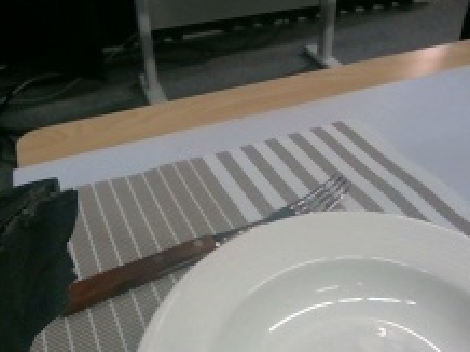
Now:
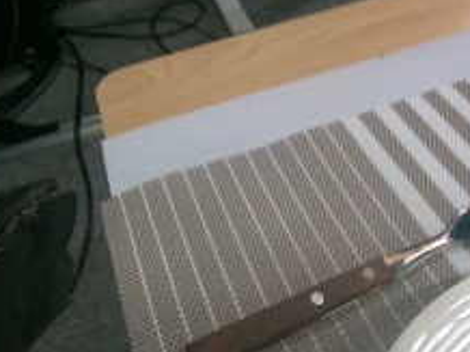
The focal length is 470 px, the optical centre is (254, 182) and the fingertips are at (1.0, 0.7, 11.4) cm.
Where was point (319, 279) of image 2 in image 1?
[163, 248]
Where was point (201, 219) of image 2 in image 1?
[83, 217]
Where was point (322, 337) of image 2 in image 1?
[160, 287]
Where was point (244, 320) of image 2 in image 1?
[101, 274]
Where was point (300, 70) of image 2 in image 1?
[183, 131]
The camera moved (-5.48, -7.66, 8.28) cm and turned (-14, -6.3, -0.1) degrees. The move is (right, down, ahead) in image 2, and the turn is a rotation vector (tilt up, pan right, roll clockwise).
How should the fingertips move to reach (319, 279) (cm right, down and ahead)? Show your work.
Same point in image 1: (163, 248)
Lens distortion: small
With the camera's turn undone = (163, 248) rotated by (14, 6.3, 0.1) degrees = (216, 132)
Parallax in y = 132 - 279 = -147 px
Pixels from centre = 132 - 182 = -50 px
Depth = (focal length * move down - pixels from centre * move ahead) / parallax = (470 * (-7.66) - (-50) * 8.28) / (-147) = (-3600.2 - (-414)) / (-147) = -3186.2 / (-147) = 21.7 cm
Right of the camera = (x - centre x) * depth / focal length = (319 - 254) * 21.7 / 470 = 3.0 cm
Down from the camera = (y - centre y) * depth / focal length = (279 - 182) * 21.7 / 470 = 4.5 cm
Offset = (right, down, depth) - fingertips = (3.0, 4.5, 21.7) - (1.0, 0.7, 11.4) = (2.0, 3.8, 10.3) cm
Between the fingers? no
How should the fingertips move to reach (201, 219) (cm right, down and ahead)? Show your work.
Same point in image 1: (83, 217)
Lens distortion: small
With the camera's turn undone = (83, 217) rotated by (14, 6.3, 0.1) degrees = (138, 102)
Parallax in y = 102 - 219 = -117 px
Pixels from centre = 102 - 182 = -80 px
Depth = (focal length * move down - pixels from centre * move ahead) / parallax = (470 * (-7.66) - (-80) * 8.28) / (-117) = (-3600.2 - (-662.4)) / (-117) = -2937.8 / (-117) = 25.1 cm
Right of the camera = (x - centre x) * depth / focal length = (201 - 254) * 25.1 / 470 = -2.8 cm
Down from the camera = (y - centre y) * depth / focal length = (219 - 182) * 25.1 / 470 = 2.0 cm
Offset = (right, down, depth) - fingertips = (-2.8, 2.0, 25.1) - (1.0, 0.7, 11.4) = (-3.8, 1.3, 13.7) cm
Between the fingers? no
